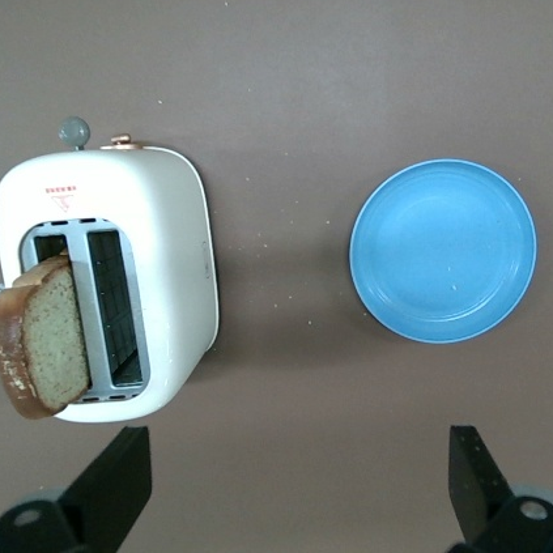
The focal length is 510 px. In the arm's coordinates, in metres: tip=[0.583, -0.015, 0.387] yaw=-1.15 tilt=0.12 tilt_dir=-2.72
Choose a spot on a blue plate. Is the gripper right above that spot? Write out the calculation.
Blue plate: pixel (443, 233)
Where the gripper would land: (324, 229)
Offset right in the picture: about 0.130 m
Offset up in the picture: about -0.007 m
Picture right, in the arm's axes = (cos(yaw), sin(yaw)) = (cos(-1.15), sin(-1.15)) = (0.408, -0.913)
Picture up, in the arm's axes = (-sin(yaw), cos(yaw)) = (0.913, 0.408)
Move = offset right * picture right + offset up * picture up = 0.130 * (0.408, -0.913) + (-0.007) * (0.913, 0.408) = (0.047, -0.122) m
Target = tip + move = (0.583, -0.015) + (0.047, -0.122) = (0.630, -0.137) m
Distance to move = sqrt(0.047^2 + (-0.122)^2) = 0.131 m
Lined up (within 0.02 m)? 0.131 >= 0.02, so no
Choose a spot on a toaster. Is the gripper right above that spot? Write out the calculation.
Toaster: pixel (122, 205)
Where the gripper would land: (324, 229)
Offset right in the picture: about -0.150 m
Offset up in the picture: about 0.049 m
Picture right, in the arm's axes = (cos(yaw), sin(yaw)) = (cos(-1.15), sin(-1.15)) = (0.408, -0.913)
Picture up, in the arm's axes = (-sin(yaw), cos(yaw)) = (0.913, 0.408)
Move = offset right * picture right + offset up * picture up = -0.150 * (0.408, -0.913) + 0.049 * (0.913, 0.408) = (-0.016, 0.157) m
Target = tip + move = (0.583, -0.015) + (-0.016, 0.157) = (0.567, 0.142) m
Distance to move = sqrt((-0.016)^2 + 0.157^2) = 0.158 m
Lined up (within 0.02 m)? 0.158 >= 0.02, so no
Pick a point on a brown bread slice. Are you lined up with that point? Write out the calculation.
Brown bread slice: pixel (37, 327)
Where the gripper would land: (324, 229)
Offset right in the picture: about -0.194 m
Offset up in the picture: about -0.027 m
Picture right, in the arm's axes = (cos(yaw), sin(yaw)) = (cos(-1.15), sin(-1.15)) = (0.408, -0.913)
Picture up, in the arm's axes = (-sin(yaw), cos(yaw)) = (0.913, 0.408)
Move = offset right * picture right + offset up * picture up = -0.194 * (0.408, -0.913) + (-0.027) * (0.913, 0.408) = (-0.104, 0.166) m
Target = tip + move = (0.583, -0.015) + (-0.104, 0.166) = (0.479, 0.151) m
Distance to move = sqrt((-0.104)^2 + 0.166^2) = 0.196 m
Lined up (within 0.02 m)? 0.196 >= 0.02, so no
